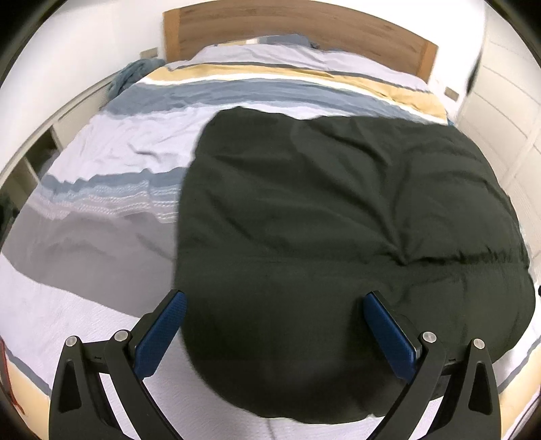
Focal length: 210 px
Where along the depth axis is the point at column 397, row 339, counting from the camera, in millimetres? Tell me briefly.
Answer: Estimated at 64 millimetres.
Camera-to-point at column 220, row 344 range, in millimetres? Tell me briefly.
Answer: Estimated at 92 millimetres.
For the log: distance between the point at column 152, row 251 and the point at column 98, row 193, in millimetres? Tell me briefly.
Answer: Just about 207 millimetres.
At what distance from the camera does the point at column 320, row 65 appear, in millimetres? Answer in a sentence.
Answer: The depth is 799 millimetres.
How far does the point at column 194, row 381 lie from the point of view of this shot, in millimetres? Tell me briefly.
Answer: Looks like 156 millimetres.
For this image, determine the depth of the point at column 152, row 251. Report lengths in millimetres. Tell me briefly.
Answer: About 237 millimetres.
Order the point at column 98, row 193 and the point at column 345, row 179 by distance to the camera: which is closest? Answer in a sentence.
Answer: The point at column 345, row 179 is closest.
